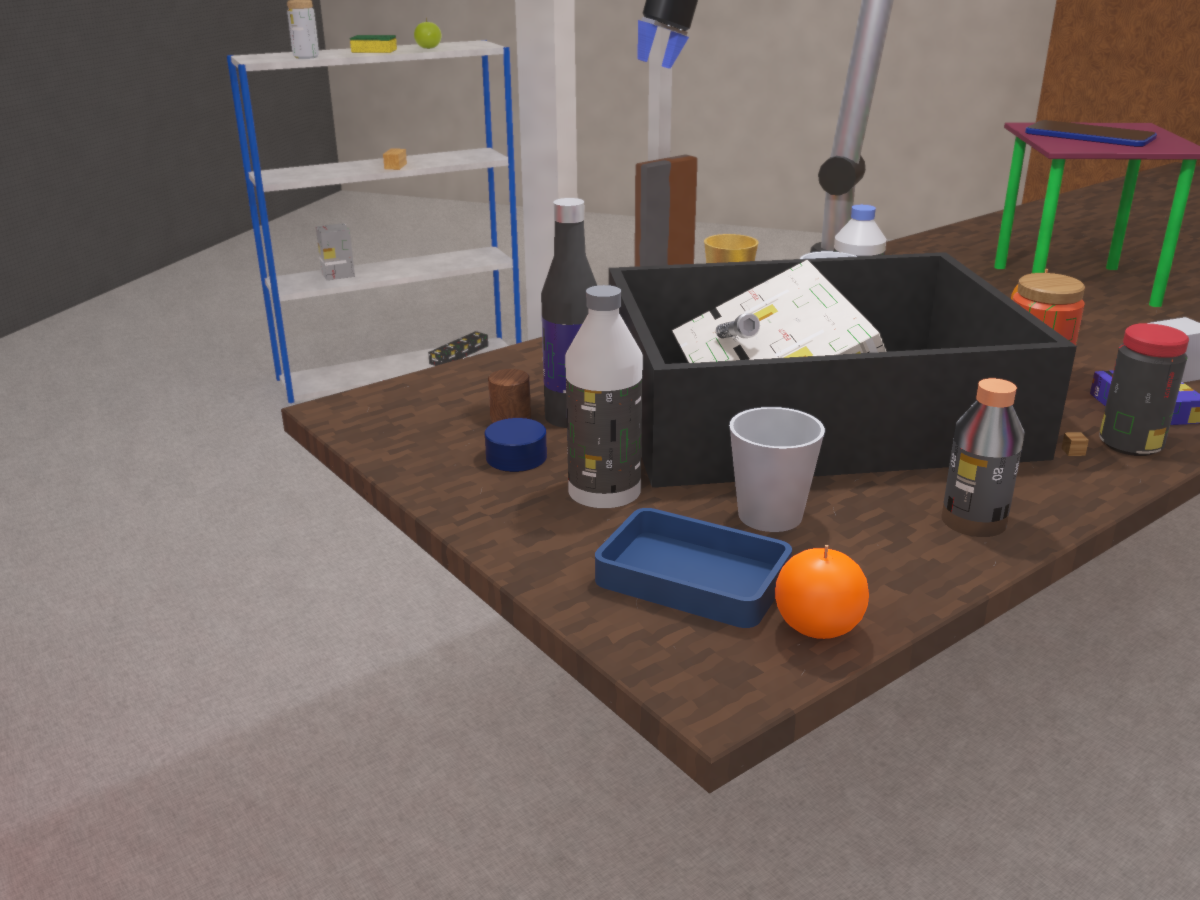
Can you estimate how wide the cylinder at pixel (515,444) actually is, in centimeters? Approx. 5.9 cm
